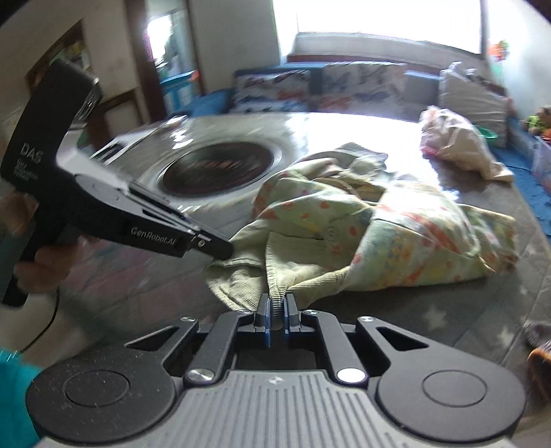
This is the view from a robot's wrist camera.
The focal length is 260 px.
(1) the camera and the spot at (380, 92) more than 0.72 m apart? (Y/N)
Solution: Y.
(2) Judging from the image, how far is the spot at (344, 38) from the spot at (380, 92) in metres? Just the number.
Solution: 1.037
(3) What's the 3D distance the spot at (479, 196) to the spot at (408, 256) in metres? Just the number.
Solution: 0.271
(4) Find the distance between the spot at (391, 205) and the camera. [metres] Just the number.
Solution: 0.218
(5) What's nearer the camera in this picture, the spot at (408, 256) or the spot at (479, 196)?
Solution: spot at (408, 256)
(6) Based on this photo, what's the distance between the spot at (153, 102) and the spot at (364, 187) in metres? Just the number.
Solution: 3.017
(7) In terms of distance to the camera, which is greater: the spot at (153, 102) or the spot at (344, 38)?
Solution: spot at (153, 102)
